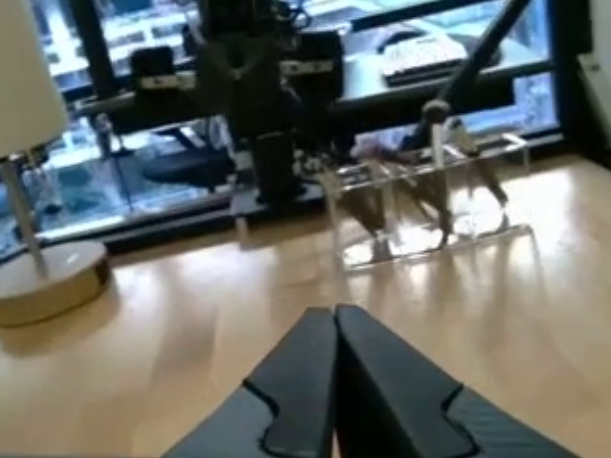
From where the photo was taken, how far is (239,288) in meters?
0.600

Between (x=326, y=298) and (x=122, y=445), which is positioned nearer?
(x=122, y=445)

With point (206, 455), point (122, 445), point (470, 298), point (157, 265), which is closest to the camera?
point (206, 455)

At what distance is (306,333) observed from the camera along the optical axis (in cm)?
9.2

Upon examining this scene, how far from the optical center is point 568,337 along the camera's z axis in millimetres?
422

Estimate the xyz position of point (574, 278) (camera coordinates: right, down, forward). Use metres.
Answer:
(0.202, 0.038, 0.487)

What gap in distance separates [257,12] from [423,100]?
0.469m

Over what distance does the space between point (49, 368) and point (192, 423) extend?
0.601 ft

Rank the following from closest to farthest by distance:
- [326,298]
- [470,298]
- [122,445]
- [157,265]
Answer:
[122,445] < [470,298] < [326,298] < [157,265]

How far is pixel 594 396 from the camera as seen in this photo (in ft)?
1.193

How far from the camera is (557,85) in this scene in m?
0.733

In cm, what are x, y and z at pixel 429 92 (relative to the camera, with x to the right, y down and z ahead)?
(18.6, -20.5, 96.4)

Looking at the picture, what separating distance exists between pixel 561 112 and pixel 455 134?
0.229 metres

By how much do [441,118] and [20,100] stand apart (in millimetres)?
405

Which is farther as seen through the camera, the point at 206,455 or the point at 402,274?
the point at 402,274

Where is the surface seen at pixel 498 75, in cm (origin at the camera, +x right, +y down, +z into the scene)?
(25.1, -20.1, 83.9)

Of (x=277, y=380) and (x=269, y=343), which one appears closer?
(x=277, y=380)

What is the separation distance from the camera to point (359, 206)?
1.965ft

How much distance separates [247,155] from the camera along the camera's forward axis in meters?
0.762

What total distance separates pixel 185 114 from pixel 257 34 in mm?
96

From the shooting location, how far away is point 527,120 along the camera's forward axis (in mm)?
829

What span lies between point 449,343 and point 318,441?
39.8 cm

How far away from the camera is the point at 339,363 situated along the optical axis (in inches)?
3.30
